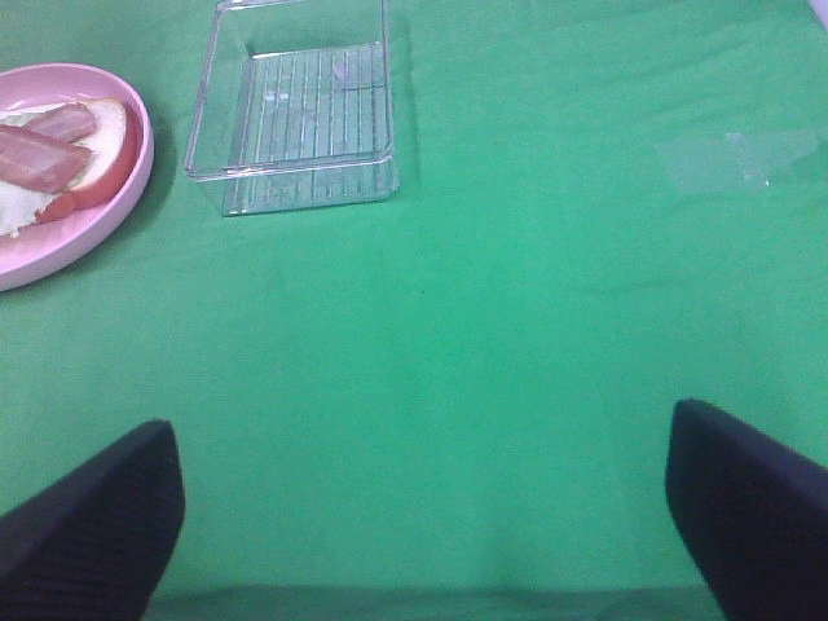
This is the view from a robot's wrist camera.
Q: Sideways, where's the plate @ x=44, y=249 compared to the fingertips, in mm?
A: left by 235 millimetres
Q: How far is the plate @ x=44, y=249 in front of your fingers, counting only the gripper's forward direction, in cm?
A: 31.2 centimetres
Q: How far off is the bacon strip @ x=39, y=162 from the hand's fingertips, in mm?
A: 421 millimetres
